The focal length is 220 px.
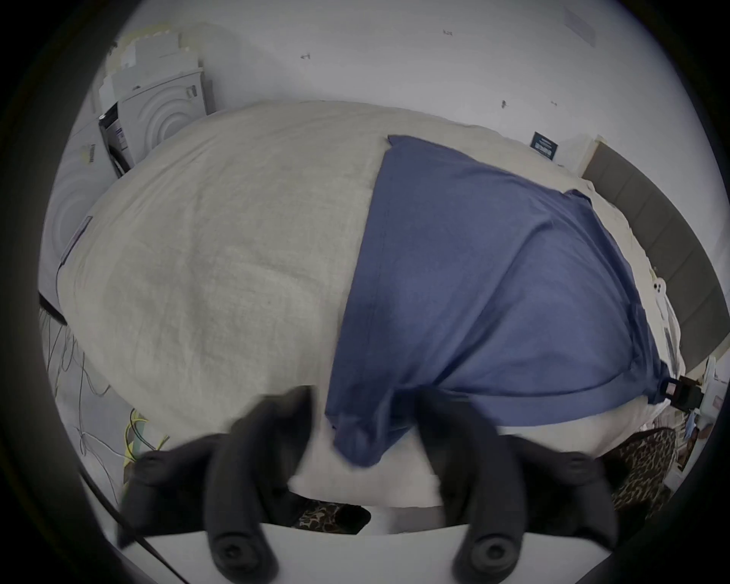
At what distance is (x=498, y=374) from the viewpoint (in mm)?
145

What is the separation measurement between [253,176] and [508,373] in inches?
14.82

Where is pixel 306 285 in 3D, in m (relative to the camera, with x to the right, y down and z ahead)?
(-0.045, -0.005, 0.159)

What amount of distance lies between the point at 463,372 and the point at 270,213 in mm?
233

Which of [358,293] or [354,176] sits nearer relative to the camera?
[358,293]

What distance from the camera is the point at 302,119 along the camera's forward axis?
0.433 m

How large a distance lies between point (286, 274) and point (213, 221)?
131 millimetres

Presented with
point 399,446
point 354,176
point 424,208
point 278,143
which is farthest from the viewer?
point 278,143

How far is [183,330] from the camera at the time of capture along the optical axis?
0.416 feet

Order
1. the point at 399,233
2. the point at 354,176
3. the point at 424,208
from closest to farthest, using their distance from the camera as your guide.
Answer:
the point at 399,233, the point at 424,208, the point at 354,176

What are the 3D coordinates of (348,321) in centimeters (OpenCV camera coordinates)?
(-1.2, 2.0, 14.8)

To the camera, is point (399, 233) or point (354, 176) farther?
point (354, 176)

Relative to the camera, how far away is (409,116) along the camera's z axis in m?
0.568

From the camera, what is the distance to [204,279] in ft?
0.506

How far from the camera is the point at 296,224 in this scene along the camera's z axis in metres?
0.197

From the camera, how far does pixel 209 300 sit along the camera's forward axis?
0.144 m

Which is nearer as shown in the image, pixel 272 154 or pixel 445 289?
pixel 445 289

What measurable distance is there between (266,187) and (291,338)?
0.671 ft

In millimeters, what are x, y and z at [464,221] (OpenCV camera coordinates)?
(109, -80, 215)

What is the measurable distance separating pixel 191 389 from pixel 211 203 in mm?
222

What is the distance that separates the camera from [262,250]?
0.576ft

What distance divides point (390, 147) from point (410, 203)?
0.173 meters

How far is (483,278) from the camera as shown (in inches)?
7.28
